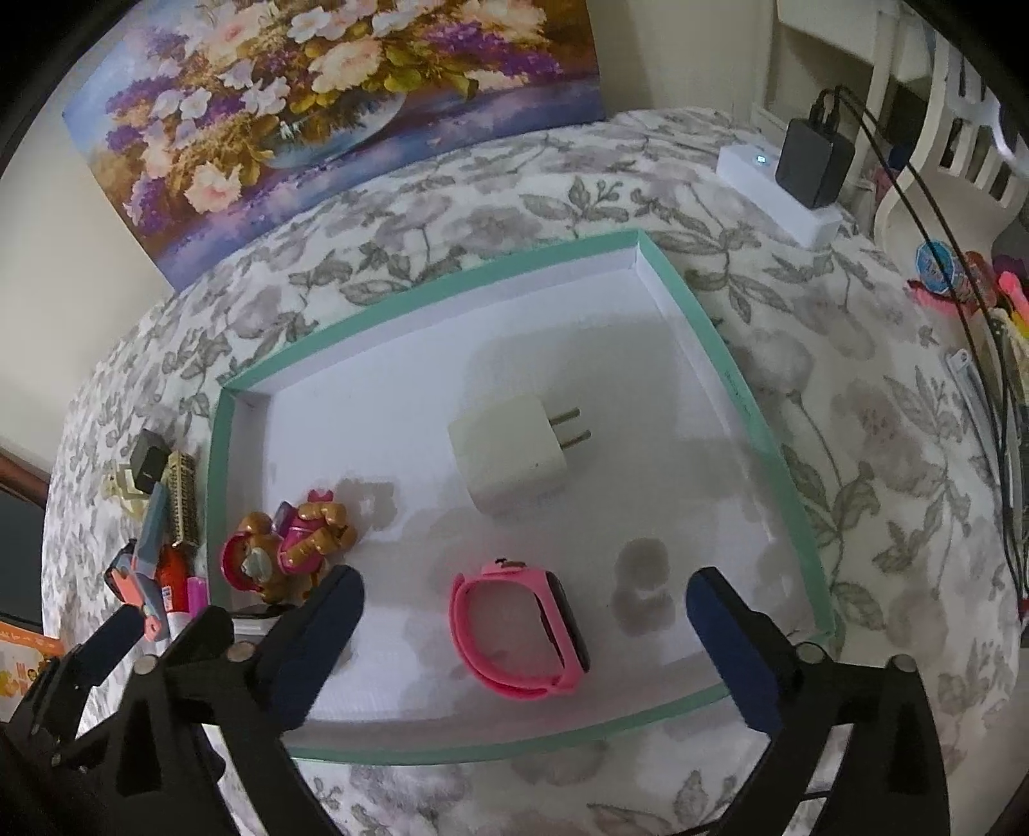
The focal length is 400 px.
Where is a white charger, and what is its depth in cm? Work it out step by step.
Pixel: (509, 454)
Endpoints: (503, 401), (542, 493)
Apparent span = sqrt((542 - 503)**2 + (493 - 401)**2) = 100 px
Real span ~ 4.3 cm
Depth = focal length * real span / apparent span = 400 * 4.3 / 100 = 17.2 cm
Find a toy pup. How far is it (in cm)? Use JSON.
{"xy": [265, 550], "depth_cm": 16.6}
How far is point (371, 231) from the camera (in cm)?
28.9
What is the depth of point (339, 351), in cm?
22.8
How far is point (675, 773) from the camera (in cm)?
12.6
